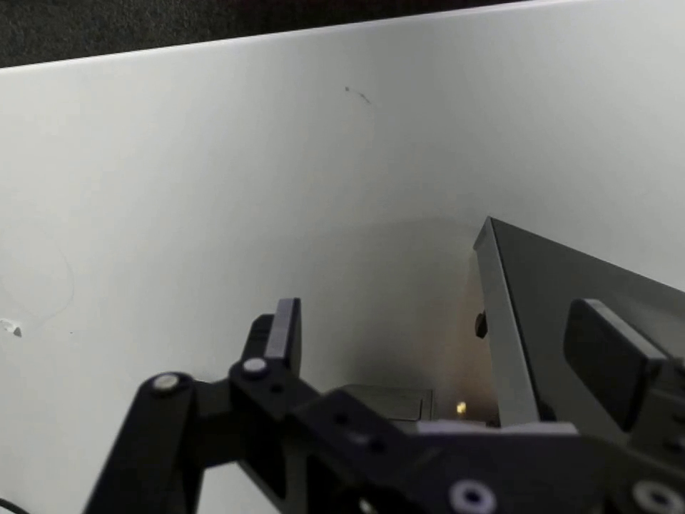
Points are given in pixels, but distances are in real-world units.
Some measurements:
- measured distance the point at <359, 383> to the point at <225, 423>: 311 millimetres
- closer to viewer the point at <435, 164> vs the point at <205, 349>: The point at <435, 164>
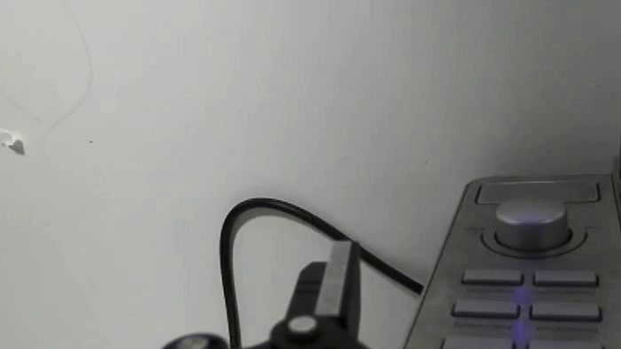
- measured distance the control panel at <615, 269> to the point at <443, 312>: 68 millimetres
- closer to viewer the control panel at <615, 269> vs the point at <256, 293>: The control panel at <615, 269>
